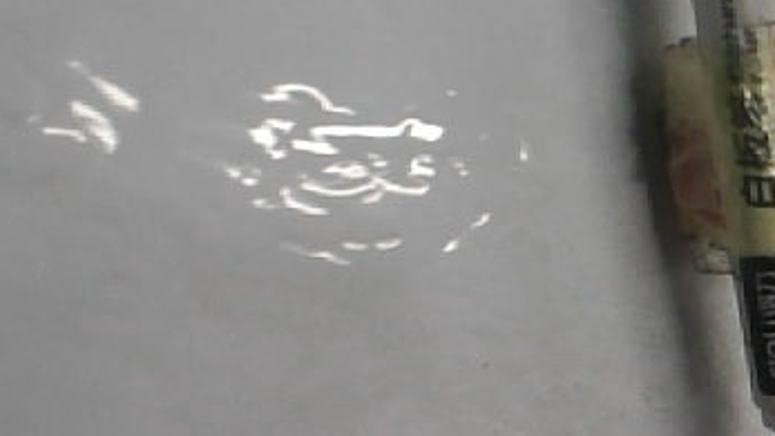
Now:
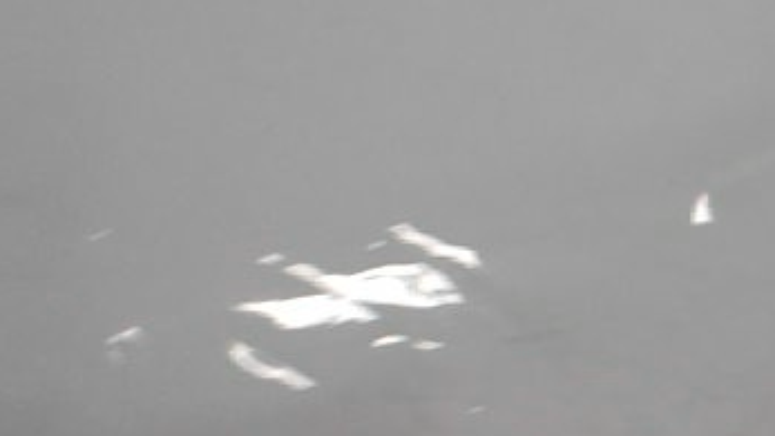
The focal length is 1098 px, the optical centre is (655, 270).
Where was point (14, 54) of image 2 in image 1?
out of view
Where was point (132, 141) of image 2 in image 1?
out of view
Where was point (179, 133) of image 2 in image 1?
out of view
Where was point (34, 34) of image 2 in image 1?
out of view
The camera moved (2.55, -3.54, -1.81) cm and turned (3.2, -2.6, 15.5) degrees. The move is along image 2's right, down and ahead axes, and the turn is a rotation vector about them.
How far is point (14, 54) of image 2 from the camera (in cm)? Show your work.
In image 1: out of view, so can't triangulate
Estimated depth ≈ 18.2 cm
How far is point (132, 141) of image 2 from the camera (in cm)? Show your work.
In image 1: out of view, so can't triangulate
Estimated depth ≈ 19.1 cm
